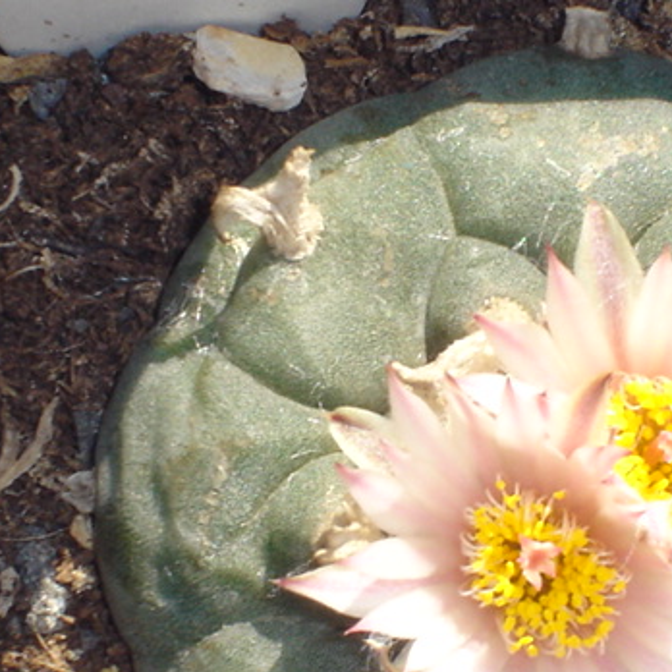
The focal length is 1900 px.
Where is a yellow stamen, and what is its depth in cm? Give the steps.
Position in the image: (539, 574)
Edges: (483, 504), (597, 645)
Apparent size = sqrt((597 - 483)**2 + (645 - 504)**2) = 181 px
Physical size ~ 1.0 cm
Depth = focal length * physical size / apparent size = 1900 * 1.0 / 181 = 10.5 cm
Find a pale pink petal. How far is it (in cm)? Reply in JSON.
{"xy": [371, 574], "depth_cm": 10.6}
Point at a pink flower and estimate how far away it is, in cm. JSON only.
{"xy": [524, 591], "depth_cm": 10.8}
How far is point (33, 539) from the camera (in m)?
0.142
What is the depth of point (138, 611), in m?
0.130
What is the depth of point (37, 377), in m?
0.145
